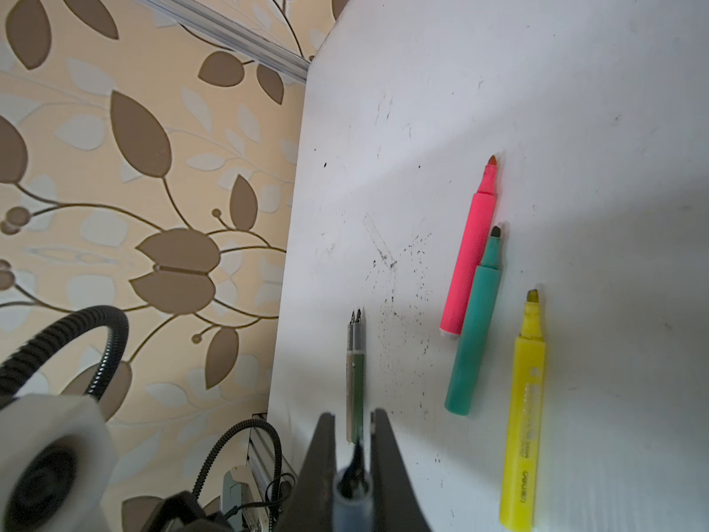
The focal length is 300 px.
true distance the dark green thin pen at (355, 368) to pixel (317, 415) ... 12.2 centimeters
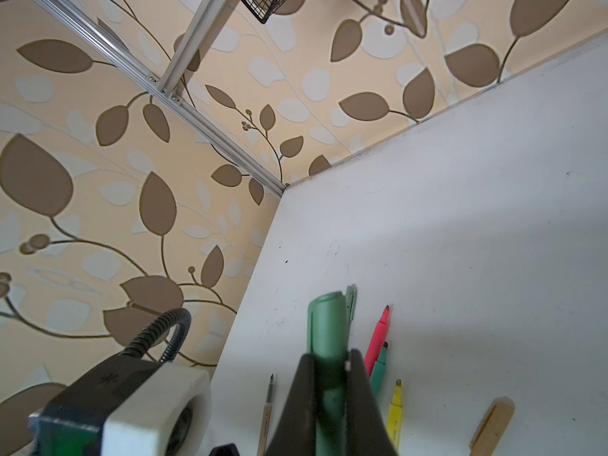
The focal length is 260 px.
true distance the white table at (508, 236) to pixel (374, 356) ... 22.4 centimeters
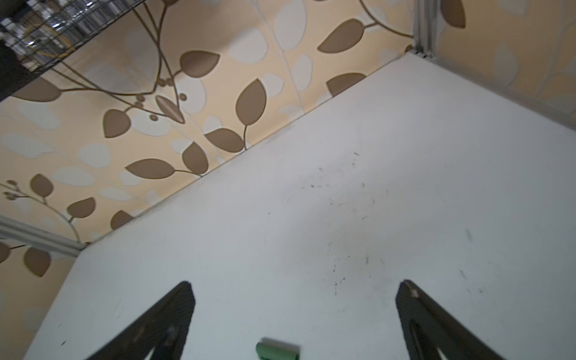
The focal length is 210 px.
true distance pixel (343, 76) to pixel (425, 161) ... 31.0 centimeters
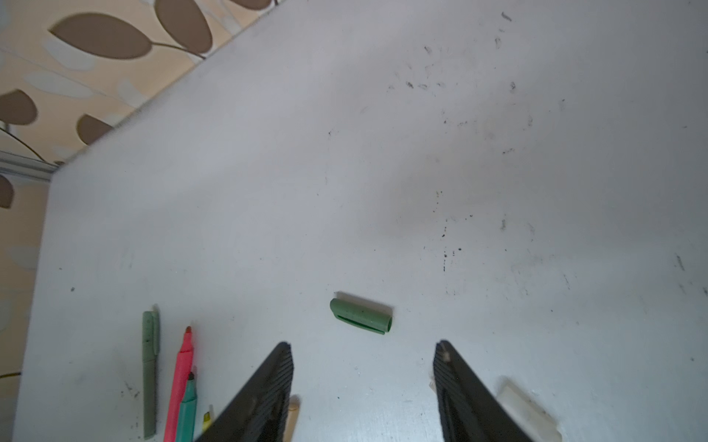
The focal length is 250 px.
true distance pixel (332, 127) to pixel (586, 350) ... 27.8 centimeters
